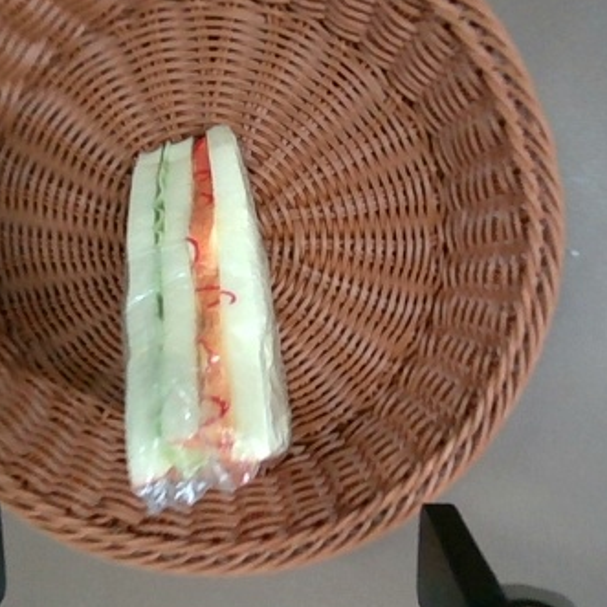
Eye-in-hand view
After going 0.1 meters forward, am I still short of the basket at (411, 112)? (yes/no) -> yes
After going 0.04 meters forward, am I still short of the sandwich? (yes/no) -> yes
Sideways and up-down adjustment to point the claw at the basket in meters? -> 0.078 meters right, 0.103 meters up
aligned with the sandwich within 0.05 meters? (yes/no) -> yes
